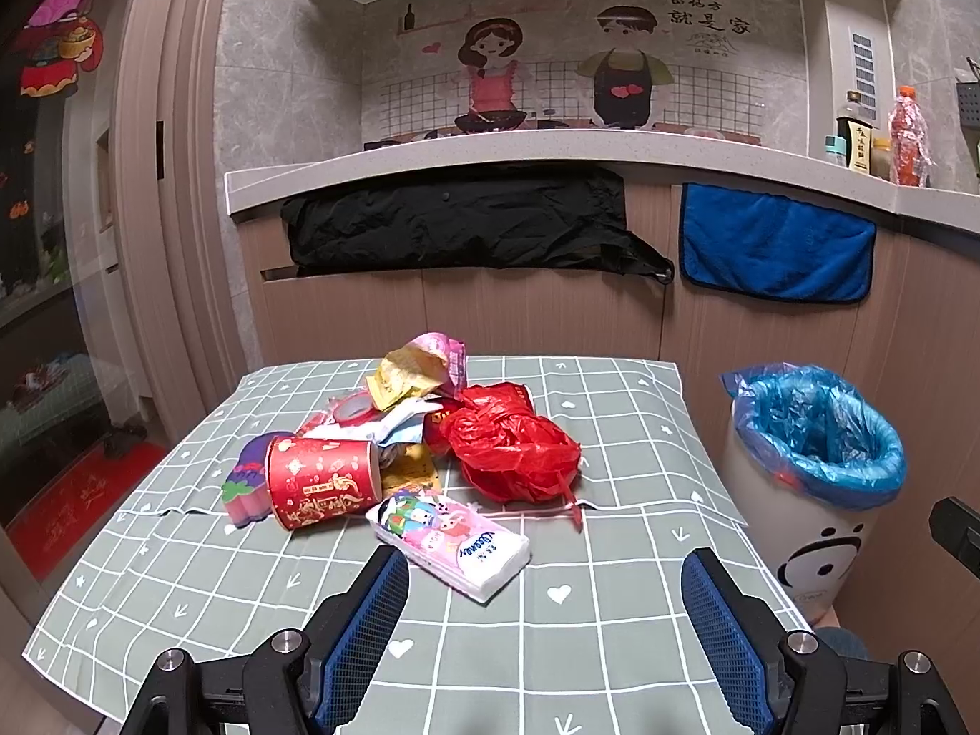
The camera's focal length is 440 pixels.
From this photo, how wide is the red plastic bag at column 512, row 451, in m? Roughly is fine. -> 0.07 m
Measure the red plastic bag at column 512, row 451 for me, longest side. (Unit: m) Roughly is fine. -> 0.11 m
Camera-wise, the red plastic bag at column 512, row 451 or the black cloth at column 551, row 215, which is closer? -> the red plastic bag
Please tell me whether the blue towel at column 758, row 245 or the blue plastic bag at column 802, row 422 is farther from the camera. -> the blue towel
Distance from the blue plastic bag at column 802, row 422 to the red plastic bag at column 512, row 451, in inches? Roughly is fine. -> 17 in
